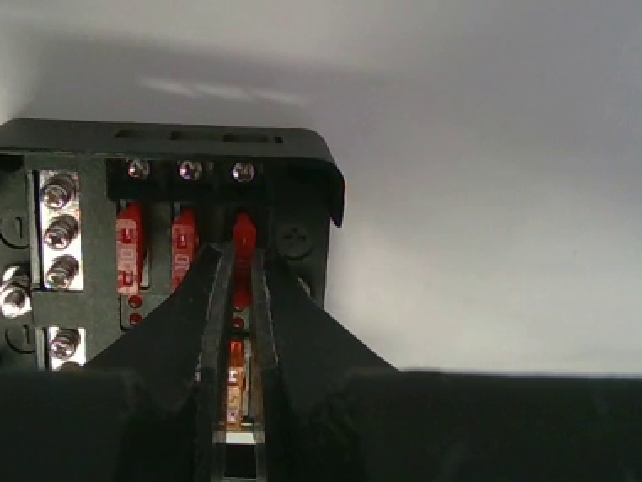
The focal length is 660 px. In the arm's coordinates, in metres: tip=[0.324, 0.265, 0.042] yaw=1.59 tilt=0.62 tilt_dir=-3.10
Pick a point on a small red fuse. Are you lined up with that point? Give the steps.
Small red fuse: pixel (132, 221)
Where the gripper would land, going straight down: (235, 217)
Error right in the image: about -0.021 m
Error up in the image: about 0.008 m
Image right, in the arm's axes = (cos(yaw), sin(yaw)) = (cos(1.59), sin(1.59)) = (-0.019, 1.000)
Image up, in the arm's axes = (-sin(yaw), cos(yaw)) = (-1.000, -0.019)
Move = error right * image right + error up * image up = -0.021 * (-0.019, 1.000) + 0.008 * (-1.000, -0.019) = (-0.008, -0.021) m
New position = tip + move = (0.324, 0.265) + (-0.008, -0.021) = (0.316, 0.244) m
Distance to move = sqrt((-0.008)^2 + (-0.021)^2) = 0.022 m
Lined up (within 0.02 m)? 0.022 >= 0.02, so no
